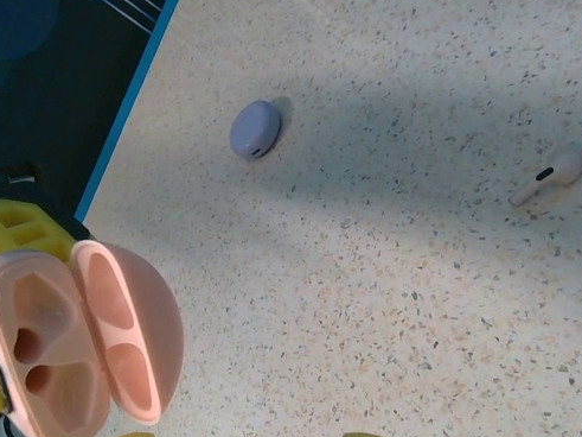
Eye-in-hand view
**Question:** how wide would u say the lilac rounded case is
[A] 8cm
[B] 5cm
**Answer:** B

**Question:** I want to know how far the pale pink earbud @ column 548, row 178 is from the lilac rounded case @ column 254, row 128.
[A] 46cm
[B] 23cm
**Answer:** B

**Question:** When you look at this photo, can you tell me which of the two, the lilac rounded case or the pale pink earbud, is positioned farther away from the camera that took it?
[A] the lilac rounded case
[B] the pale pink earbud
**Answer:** A

